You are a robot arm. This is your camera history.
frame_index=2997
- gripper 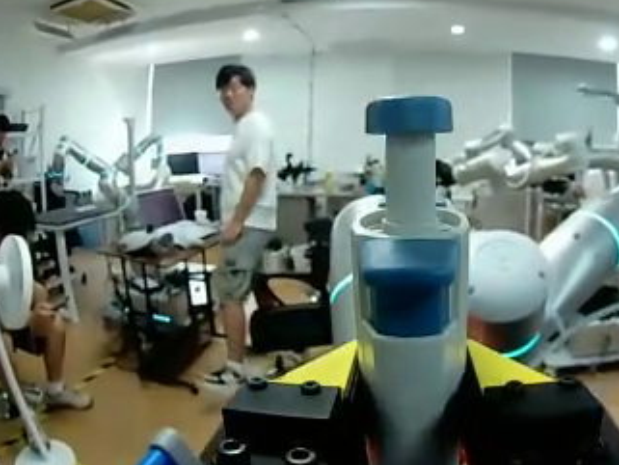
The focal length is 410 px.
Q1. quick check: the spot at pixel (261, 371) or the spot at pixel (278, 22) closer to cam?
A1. The spot at pixel (261, 371).

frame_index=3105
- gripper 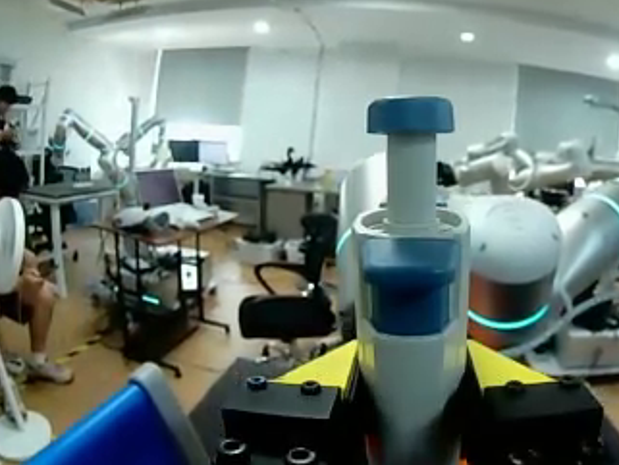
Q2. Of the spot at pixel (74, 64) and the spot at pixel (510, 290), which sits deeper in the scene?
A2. The spot at pixel (74, 64).

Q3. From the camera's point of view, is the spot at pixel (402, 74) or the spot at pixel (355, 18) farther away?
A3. The spot at pixel (402, 74).

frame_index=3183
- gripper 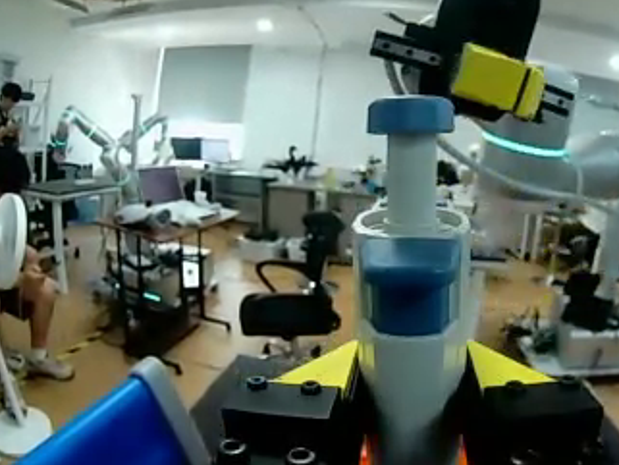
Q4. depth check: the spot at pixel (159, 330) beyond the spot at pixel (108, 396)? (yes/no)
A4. Yes.

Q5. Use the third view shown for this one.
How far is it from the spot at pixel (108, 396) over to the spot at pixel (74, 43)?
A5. 18.4ft.

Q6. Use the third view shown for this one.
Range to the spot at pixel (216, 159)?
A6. 18.0ft.

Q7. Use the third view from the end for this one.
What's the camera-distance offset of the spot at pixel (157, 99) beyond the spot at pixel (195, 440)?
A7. 12.9ft.

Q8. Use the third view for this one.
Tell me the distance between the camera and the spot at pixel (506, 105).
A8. 0.5ft.

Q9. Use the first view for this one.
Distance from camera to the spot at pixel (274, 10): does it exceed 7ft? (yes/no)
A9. Yes.

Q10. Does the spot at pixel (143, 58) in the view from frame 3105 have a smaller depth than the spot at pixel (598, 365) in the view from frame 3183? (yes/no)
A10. No.

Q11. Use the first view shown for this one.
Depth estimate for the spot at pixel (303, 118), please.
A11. 17.0ft.

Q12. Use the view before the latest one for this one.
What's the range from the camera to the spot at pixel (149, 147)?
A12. 15.1ft.

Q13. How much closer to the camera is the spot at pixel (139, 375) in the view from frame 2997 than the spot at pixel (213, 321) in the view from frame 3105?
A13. 1.5ft.

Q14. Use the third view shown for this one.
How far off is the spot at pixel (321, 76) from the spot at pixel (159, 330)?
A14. 12.5ft.

